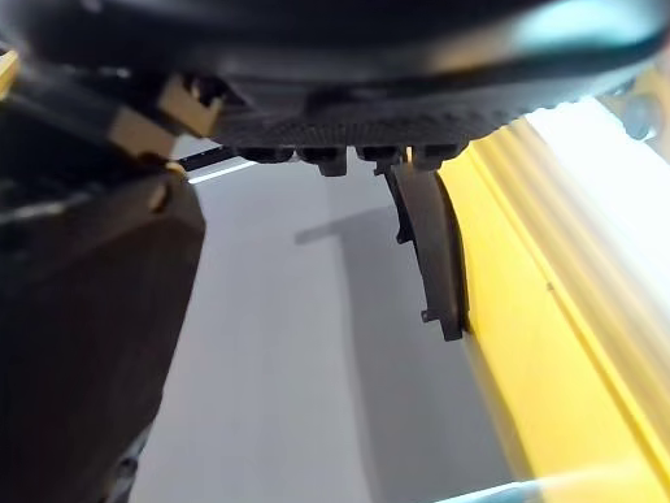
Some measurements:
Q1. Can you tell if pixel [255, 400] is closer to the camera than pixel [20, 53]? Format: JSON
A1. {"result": false}

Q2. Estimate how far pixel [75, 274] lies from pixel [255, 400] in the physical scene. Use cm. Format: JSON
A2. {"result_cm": 73.4}

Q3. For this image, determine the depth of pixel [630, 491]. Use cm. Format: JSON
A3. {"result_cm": 17.5}

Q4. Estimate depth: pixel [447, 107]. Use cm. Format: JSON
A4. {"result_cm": 6.1}

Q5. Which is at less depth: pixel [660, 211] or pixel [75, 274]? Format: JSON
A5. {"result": "pixel [75, 274]"}

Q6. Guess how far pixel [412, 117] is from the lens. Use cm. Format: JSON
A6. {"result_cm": 6.5}

